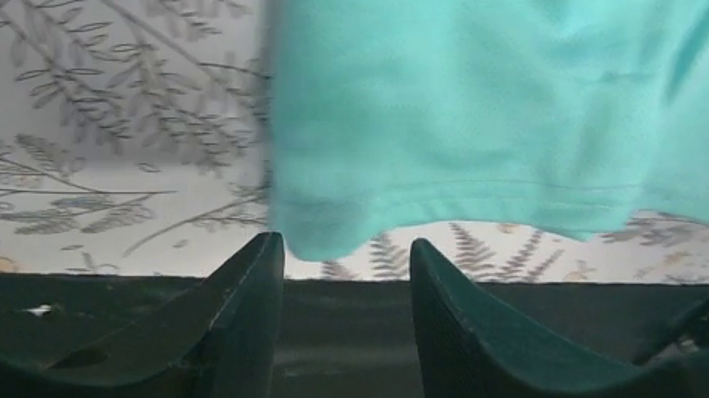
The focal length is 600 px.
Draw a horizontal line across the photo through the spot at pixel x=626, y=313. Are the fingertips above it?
yes

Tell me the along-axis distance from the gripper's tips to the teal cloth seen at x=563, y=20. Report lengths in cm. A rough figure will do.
4

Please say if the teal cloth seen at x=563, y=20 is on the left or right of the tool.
right

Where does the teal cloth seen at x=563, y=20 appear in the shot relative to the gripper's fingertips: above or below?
above

